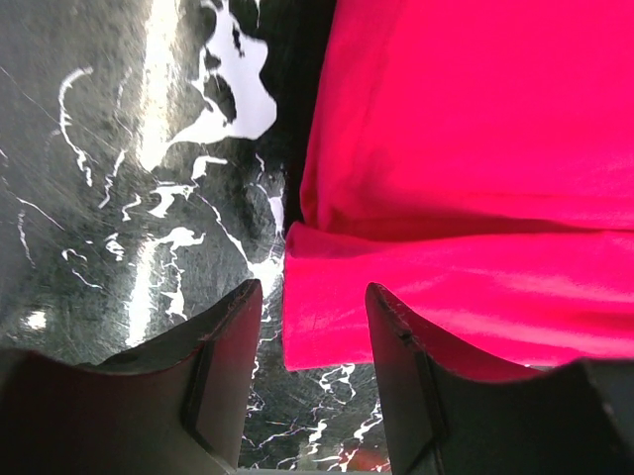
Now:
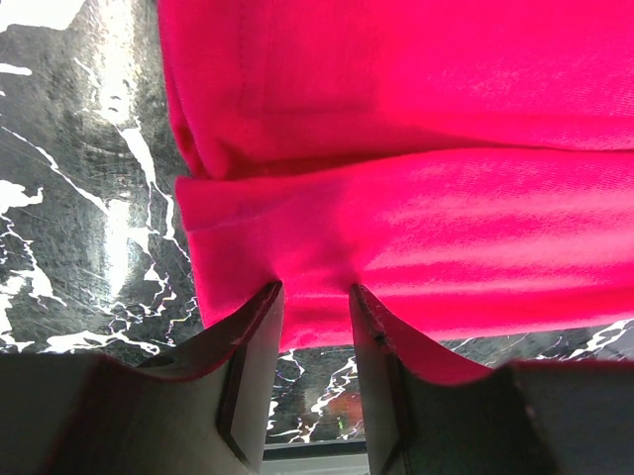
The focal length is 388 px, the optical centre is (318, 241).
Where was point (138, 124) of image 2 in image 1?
[281, 194]
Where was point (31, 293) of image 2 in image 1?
[167, 310]
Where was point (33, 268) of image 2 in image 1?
[176, 291]
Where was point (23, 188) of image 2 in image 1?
[193, 233]
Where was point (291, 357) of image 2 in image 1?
[347, 380]
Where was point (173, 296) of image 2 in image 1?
[268, 319]
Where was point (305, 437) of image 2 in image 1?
[343, 467]
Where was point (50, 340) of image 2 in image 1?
hidden
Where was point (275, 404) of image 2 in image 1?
[324, 427]
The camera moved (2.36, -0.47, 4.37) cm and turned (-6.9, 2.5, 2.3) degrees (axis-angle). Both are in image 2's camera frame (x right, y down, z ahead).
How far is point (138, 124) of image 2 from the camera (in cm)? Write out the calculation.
In image 1: (281, 194)
Lens distortion: small
With the camera's turn undone = (281, 194) rotated by (6.9, -2.5, -2.3) degrees = (260, 147)
Parallax in x = 260 − 138 = 122 px
Pixels from centre = 260 − 318 = -58 px
Depth = (focal length × move right − pixels from centre × move ahead) / parallax = (388 × 2.36 − (-58) × 4.37) / 122 = (915.68 − (-253.46)) / 122 = 1169.14 / 122 = 9.6 cm
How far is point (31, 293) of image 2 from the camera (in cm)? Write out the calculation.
In image 1: (167, 310)
Lens distortion: small
With the camera's turn undone = (167, 310) rotated by (6.9, -2.5, -2.3) degrees = (152, 270)
Parallax in x = 152 − 31 = 121 px
Pixels from centre = 152 − 318 = -166 px
Depth = (focal length × move right − pixels from centre × move ahead) / parallax = (388 × 2.36 − (-166) × 4.37) / 121 = (915.68 − (-725.42)) / 121 = 1641.1 / 121 = 13.6 cm
